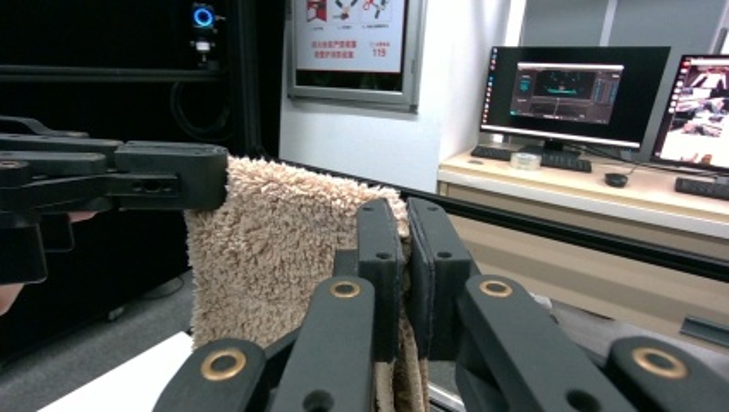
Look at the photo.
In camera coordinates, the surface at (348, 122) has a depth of 59.6 in.
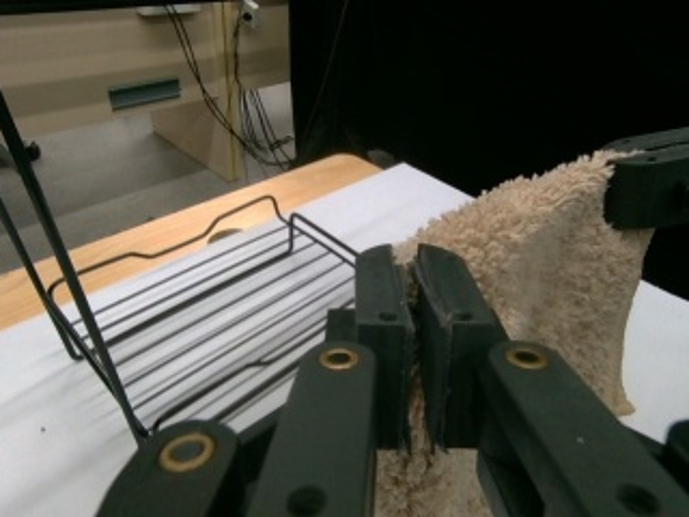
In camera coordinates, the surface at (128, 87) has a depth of 53.0 in.
